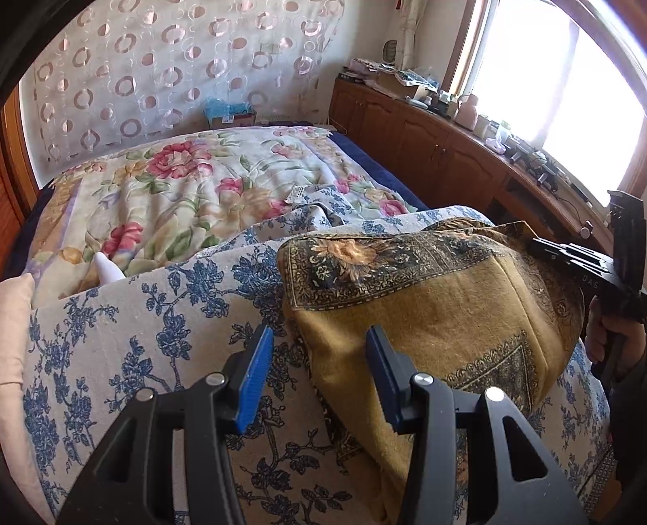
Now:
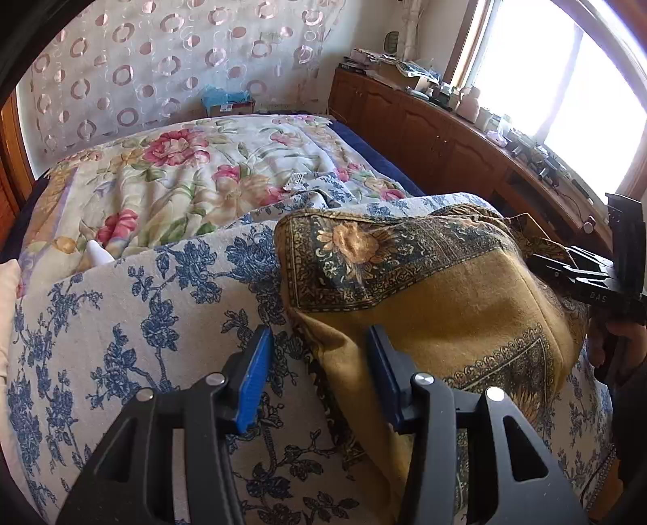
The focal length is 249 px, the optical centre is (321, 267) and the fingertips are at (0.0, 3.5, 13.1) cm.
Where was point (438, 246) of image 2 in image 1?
[431, 257]
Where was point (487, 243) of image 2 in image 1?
[478, 254]
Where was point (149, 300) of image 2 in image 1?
[163, 314]
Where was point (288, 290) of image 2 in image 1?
[288, 300]
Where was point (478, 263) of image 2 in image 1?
[469, 273]
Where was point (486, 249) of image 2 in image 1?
[477, 260]
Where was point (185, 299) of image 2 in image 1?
[196, 314]
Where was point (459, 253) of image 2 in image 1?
[450, 264]
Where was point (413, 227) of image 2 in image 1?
[408, 239]
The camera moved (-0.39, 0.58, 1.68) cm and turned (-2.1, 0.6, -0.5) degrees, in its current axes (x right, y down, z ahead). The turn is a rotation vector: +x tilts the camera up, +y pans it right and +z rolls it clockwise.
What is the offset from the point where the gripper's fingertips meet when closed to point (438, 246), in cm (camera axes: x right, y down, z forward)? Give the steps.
Match in image 1: (431, 257)
Lens distortion: too large to triangulate
Depth ≈ 14.2 cm
Right of the camera ≈ 7.3 cm
Down from the camera ≈ -1.3 cm
From the fingertips = (right, down, depth) - fingertips = (7.3, -1.3, 14.2) - (0.0, 3.5, 13.1) = (7.3, -4.8, 1.1) cm
Between the fingers? no
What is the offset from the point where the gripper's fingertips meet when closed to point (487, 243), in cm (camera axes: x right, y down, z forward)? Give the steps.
Match in image 1: (478, 254)
Lens distortion: too large to triangulate
Depth ≈ 14.7 cm
Right of the camera ≈ 11.7 cm
Down from the camera ≈ -1.7 cm
From the fingertips = (right, down, depth) - fingertips = (11.7, -1.7, 14.7) - (0.0, 3.5, 13.1) = (11.7, -5.2, 1.6) cm
Between the fingers? no
